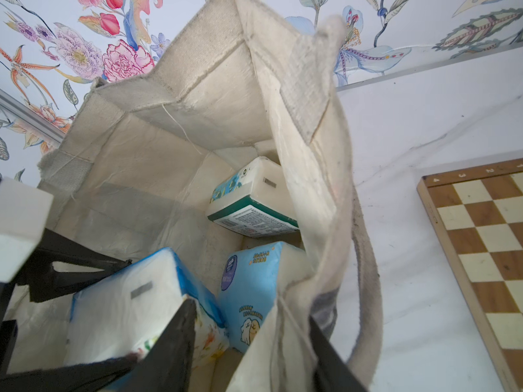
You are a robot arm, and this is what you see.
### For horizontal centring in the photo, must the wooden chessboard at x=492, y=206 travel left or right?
left

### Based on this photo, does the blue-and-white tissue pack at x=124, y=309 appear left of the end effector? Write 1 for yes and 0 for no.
1

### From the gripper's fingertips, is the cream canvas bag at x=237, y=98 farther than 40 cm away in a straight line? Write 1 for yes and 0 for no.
0

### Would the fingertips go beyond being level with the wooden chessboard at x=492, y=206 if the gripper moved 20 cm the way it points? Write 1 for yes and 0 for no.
1

